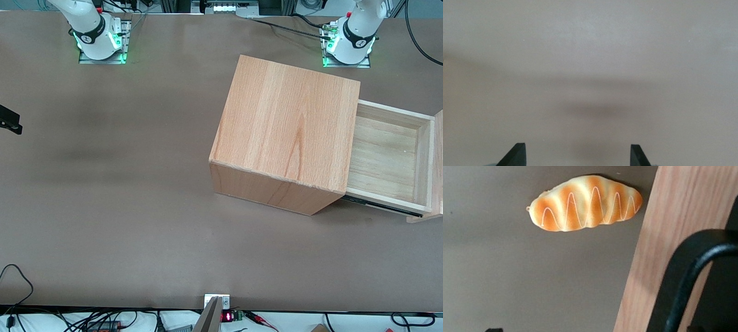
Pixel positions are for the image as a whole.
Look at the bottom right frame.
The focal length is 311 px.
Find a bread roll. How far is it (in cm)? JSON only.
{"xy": [585, 202], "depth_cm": 34.6}
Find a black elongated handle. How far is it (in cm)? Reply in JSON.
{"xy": [698, 317], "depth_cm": 15.5}
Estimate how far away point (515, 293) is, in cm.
39.6
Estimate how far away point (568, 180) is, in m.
0.353
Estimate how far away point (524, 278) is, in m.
0.392
